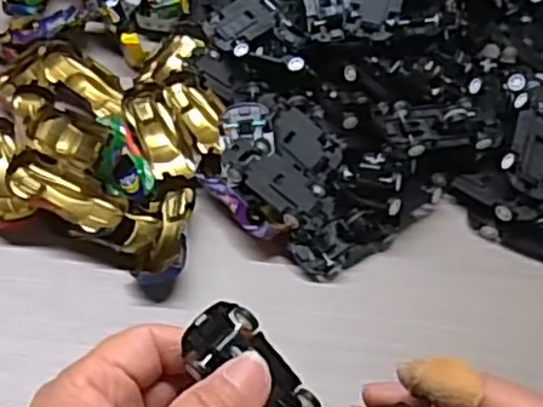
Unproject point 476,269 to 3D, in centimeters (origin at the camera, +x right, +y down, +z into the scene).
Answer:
(10.7, 3.5, 41.1)

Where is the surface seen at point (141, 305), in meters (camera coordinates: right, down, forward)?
(-0.066, 0.051, 0.364)

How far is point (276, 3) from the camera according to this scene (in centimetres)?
48.5

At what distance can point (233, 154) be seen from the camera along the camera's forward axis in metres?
0.40

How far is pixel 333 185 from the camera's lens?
1.358ft

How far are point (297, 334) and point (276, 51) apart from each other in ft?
0.62

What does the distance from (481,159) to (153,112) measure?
191mm

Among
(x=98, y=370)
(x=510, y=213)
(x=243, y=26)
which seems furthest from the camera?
(x=243, y=26)

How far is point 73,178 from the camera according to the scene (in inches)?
15.11

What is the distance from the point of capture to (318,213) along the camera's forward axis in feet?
1.29

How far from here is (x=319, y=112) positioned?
0.44 meters

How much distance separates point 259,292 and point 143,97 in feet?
0.45

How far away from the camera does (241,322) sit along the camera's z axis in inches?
11.00

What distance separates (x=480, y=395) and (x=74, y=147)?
9.92 inches

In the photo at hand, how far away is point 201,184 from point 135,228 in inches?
1.80

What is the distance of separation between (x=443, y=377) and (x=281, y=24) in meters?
0.30

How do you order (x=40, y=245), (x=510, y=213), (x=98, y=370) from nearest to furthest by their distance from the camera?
(x=98, y=370) < (x=40, y=245) < (x=510, y=213)

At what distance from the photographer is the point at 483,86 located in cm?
45.9

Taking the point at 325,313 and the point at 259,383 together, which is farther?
the point at 325,313

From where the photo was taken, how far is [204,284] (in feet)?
1.25

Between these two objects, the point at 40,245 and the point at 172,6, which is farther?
the point at 172,6

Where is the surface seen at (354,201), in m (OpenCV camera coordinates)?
(0.043, -0.001, 0.401)

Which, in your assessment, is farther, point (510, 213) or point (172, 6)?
point (172, 6)
